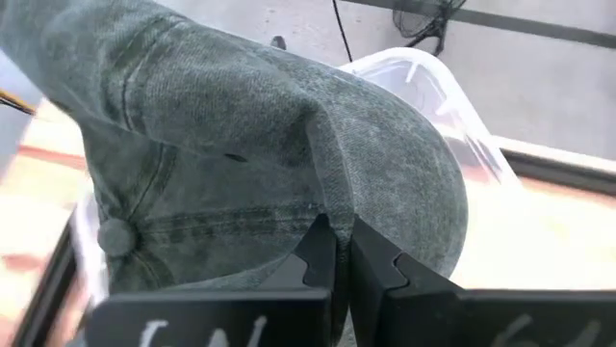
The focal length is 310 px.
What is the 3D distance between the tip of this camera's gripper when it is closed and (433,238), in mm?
42

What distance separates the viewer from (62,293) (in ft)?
1.003

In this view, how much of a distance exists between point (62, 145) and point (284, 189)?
13.97 inches

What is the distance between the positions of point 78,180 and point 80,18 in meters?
0.289

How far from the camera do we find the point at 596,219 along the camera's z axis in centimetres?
32.0

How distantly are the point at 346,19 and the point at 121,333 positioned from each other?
1559 mm

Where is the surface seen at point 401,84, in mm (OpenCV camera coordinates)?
(64, -65, 218)

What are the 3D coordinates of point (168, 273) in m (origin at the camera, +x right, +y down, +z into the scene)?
(-0.077, 0.052, 0.169)

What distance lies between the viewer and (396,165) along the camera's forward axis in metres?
0.117

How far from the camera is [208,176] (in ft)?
0.504

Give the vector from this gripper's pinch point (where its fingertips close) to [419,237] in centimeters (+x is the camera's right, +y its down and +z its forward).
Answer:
(3.2, 0.4, 1.1)

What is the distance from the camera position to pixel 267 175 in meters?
0.143

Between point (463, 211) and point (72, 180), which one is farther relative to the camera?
point (72, 180)

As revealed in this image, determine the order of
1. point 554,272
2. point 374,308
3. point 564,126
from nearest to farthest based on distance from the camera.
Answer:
point 374,308 → point 554,272 → point 564,126

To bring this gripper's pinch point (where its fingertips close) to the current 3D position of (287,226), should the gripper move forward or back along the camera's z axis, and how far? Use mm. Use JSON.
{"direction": "forward", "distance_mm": 37}

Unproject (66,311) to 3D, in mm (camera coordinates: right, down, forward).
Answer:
(-239, 132, 302)

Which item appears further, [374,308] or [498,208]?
[498,208]

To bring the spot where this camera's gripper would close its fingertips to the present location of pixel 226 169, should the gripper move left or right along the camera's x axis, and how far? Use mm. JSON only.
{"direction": "left", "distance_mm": 50}

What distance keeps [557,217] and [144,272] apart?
38.1 centimetres

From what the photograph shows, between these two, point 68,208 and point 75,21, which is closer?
point 75,21

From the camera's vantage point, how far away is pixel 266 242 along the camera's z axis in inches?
5.90

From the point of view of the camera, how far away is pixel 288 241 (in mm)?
146

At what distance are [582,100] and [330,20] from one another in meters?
1.110

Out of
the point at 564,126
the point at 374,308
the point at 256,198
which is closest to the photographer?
the point at 374,308

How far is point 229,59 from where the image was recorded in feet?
0.373

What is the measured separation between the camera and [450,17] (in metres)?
1.392

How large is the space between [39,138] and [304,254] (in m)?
0.434
